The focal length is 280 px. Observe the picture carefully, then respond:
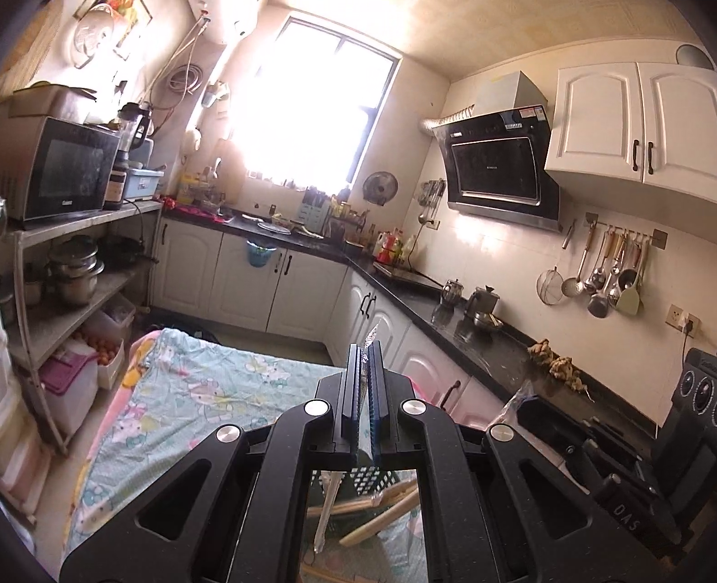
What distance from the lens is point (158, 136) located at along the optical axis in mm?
1292

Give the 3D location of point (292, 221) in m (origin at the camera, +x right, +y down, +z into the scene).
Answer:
(-0.506, -0.538, 2.067)

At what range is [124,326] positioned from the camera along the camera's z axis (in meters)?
0.965

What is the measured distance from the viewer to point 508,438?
6.1 cm

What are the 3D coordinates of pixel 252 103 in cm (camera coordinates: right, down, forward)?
(-86.3, -152.2, 178.4)

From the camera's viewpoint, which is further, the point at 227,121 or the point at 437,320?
the point at 227,121

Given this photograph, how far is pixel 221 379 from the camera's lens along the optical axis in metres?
0.564

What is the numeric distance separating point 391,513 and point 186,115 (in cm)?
213.0

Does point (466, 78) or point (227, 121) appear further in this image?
point (466, 78)

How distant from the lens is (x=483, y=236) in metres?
1.541

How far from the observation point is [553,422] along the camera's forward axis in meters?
0.109

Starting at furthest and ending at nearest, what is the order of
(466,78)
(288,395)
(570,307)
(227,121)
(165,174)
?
1. (466,78)
2. (227,121)
3. (165,174)
4. (570,307)
5. (288,395)

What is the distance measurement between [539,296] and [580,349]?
1.076 ft

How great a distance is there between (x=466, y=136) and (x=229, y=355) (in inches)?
61.58

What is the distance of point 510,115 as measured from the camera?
0.973 m

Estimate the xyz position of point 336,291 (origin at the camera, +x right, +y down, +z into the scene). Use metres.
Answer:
(-0.148, 0.001, 1.865)

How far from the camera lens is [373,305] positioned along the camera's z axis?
1.431 m

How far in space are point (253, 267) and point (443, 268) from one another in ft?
4.036

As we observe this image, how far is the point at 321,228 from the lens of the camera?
86.44 inches

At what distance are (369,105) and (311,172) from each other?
833 mm

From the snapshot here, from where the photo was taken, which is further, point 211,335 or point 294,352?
point 294,352

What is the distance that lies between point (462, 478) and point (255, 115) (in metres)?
2.455

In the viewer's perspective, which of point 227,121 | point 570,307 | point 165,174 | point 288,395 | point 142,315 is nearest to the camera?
point 288,395
